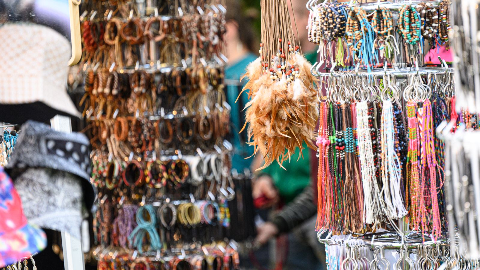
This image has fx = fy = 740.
distance from camera to the teal shirt located at column 237, row 113 ... 3.1 meters
the dark jacket sleeve range from camera ... 3.1 meters
